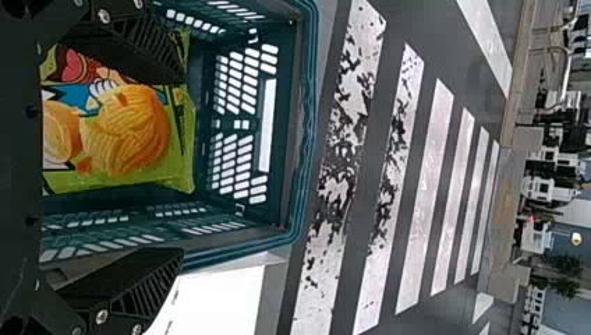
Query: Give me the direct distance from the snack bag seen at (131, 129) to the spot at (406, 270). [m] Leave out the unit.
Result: 3.01
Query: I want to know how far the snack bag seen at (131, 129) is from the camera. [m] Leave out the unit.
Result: 0.25
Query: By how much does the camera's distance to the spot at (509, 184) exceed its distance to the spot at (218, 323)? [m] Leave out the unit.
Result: 5.33
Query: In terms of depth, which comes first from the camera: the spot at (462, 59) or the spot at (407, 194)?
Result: spot at (407, 194)
